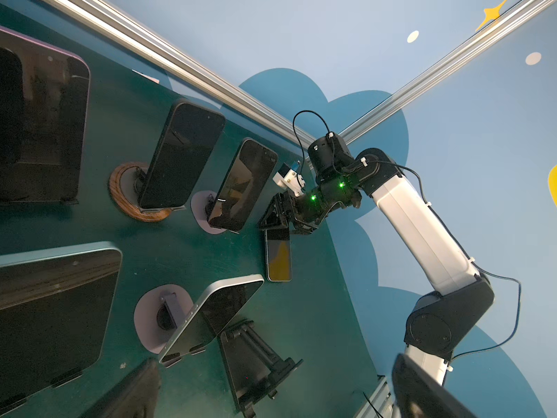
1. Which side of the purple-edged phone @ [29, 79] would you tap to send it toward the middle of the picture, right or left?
Left.
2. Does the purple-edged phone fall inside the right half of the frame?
No.
